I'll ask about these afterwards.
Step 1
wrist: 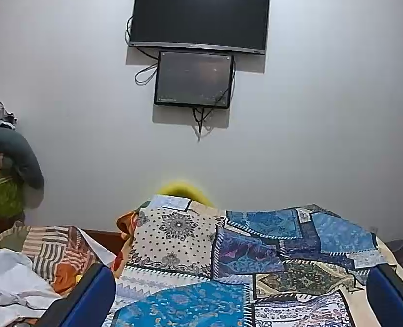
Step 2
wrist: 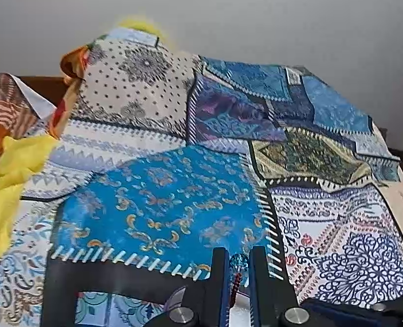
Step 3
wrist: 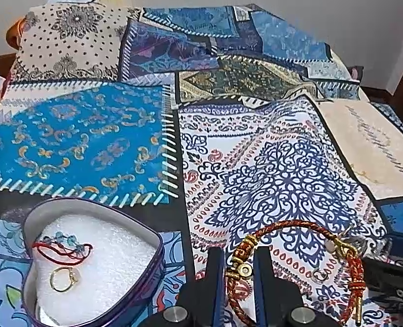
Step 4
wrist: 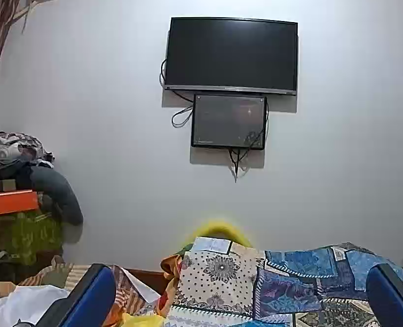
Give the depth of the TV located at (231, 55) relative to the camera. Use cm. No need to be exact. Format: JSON {"result_cm": 160}
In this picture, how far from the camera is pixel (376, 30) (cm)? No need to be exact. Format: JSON {"result_cm": 155}
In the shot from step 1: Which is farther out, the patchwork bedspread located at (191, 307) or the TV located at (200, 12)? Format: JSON {"result": "TV"}
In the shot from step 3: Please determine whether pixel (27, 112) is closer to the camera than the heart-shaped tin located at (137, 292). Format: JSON {"result": false}
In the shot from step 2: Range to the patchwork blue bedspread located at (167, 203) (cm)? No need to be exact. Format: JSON {"result_cm": 31}
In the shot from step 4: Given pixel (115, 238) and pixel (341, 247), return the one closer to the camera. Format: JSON {"result": "pixel (341, 247)"}
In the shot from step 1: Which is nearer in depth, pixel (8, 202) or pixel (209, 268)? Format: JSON {"result": "pixel (209, 268)"}
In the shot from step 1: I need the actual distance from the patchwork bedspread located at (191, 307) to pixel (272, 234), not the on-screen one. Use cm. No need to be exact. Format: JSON {"result_cm": 51}
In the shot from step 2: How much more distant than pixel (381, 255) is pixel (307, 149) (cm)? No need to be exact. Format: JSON {"result_cm": 26}
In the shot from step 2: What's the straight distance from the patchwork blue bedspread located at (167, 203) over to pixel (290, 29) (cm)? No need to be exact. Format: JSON {"result_cm": 140}
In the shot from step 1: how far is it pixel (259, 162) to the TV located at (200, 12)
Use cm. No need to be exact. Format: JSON {"result_cm": 90}
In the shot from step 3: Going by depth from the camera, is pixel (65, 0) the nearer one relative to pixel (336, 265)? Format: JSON {"result": false}
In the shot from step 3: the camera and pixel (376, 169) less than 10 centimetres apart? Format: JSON {"result": false}
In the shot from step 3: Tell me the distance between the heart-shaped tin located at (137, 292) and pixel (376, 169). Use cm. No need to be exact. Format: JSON {"result_cm": 26}
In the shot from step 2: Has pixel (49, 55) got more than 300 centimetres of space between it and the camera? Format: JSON {"result": false}
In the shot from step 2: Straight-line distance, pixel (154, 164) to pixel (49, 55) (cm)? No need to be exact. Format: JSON {"result_cm": 130}
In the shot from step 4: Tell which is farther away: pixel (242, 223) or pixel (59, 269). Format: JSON {"result": "pixel (242, 223)"}
